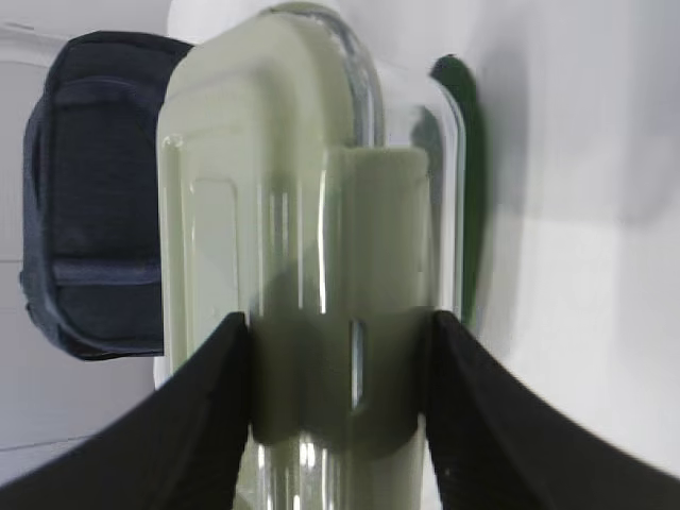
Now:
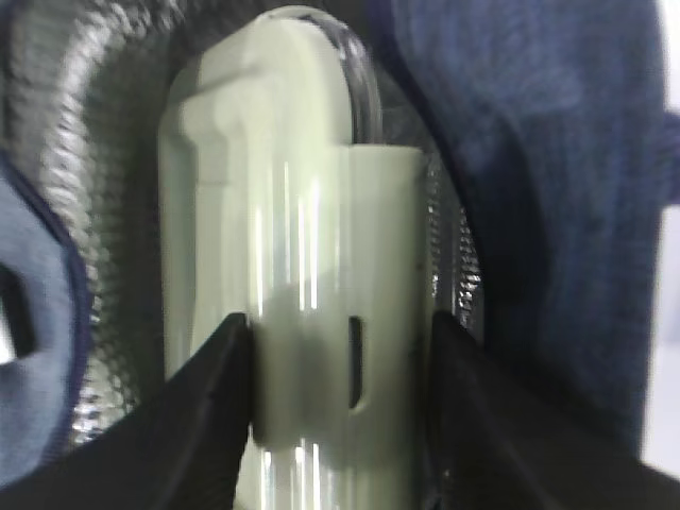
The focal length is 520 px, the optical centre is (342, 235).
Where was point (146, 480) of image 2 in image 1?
on the gripper
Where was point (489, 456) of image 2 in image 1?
on the gripper
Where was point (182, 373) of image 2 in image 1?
on the gripper
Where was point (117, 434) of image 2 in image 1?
on the gripper
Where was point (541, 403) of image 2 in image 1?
on the gripper
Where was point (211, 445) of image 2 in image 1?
on the gripper
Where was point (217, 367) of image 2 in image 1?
on the gripper
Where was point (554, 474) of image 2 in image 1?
on the gripper
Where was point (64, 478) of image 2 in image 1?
on the gripper
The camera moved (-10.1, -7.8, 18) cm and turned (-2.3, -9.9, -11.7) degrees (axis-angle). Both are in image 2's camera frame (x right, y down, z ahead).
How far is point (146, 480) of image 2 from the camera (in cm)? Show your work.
In image 1: it moves with the camera, so can't triangulate
Depth ≈ 6.0 cm
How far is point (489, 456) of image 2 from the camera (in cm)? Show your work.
In image 1: it moves with the camera, so can't triangulate
Depth ≈ 7.3 cm
